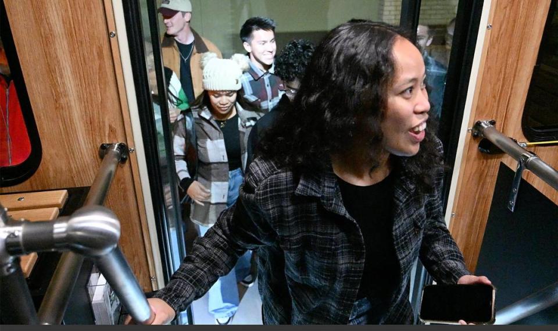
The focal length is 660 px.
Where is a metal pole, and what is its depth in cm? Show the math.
Position in the image: (71, 258)
Edges: (47, 323), (120, 143)
Apparent size = sqrt((120 - 47)**2 + (323 - 143)**2) = 194 px
Real size ~ 39.2 cm
Depth = focal length * real size / apparent size = 660 * 39.2 / 194 = 133.4 cm
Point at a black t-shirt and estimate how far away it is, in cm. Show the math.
Position in the image: (375, 238)
Edges: (368, 185), (382, 312)
Apparent size = sqrt((382 - 368)**2 + (312 - 185)**2) = 128 px
Real size ~ 29.5 cm
Depth = focal length * real size / apparent size = 660 * 29.5 / 128 = 152.1 cm
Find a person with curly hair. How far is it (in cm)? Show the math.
Position in the image: (338, 194)
Edges: (273, 322), (412, 41)
Apparent size = sqrt((412 - 273)**2 + (322 - 41)**2) = 313 px
Real size ~ 71.2 cm
Depth = focal length * real size / apparent size = 660 * 71.2 / 313 = 150.1 cm
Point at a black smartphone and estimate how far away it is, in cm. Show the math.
Position in the image: (458, 303)
Edges: (420, 305), (493, 303)
Apparent size = sqrt((493 - 420)**2 + (305 - 303)**2) = 73 px
Real size ~ 17.2 cm
Depth = focal length * real size / apparent size = 660 * 17.2 / 73 = 155.5 cm
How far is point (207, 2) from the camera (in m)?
1.957
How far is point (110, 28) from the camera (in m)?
1.819
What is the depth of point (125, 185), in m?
2.078
